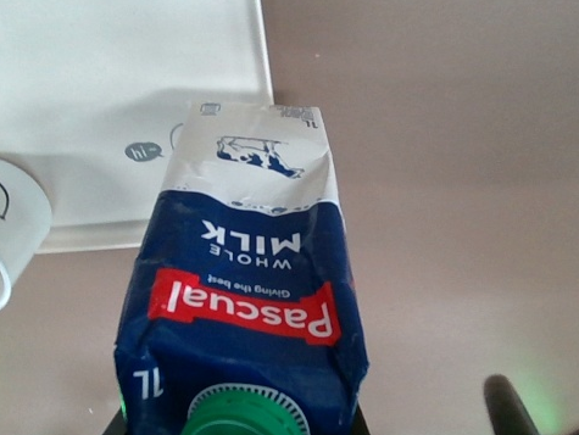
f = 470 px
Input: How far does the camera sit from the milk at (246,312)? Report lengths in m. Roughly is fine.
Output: 0.12
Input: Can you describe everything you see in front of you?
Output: A blue and white carton of Pascual whole milk with a green cap is close to the camera, appearing upside down. Behind it at the upper left is a white tray with a small grey speech bubble on it, and part of a white cup-like object shows at the left edge. The surface is a plain brownish pink, and a dark rounded shape with a green glow beside it is at the lower right.
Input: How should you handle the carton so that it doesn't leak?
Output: Gently, upright, with the cap closed.
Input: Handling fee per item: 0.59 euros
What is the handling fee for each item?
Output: 0.59 euros
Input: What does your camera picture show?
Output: It shows a one-litre carton seen from above, close to the camera, with a white tray and part of a white rounded object behind it on a plain surface.
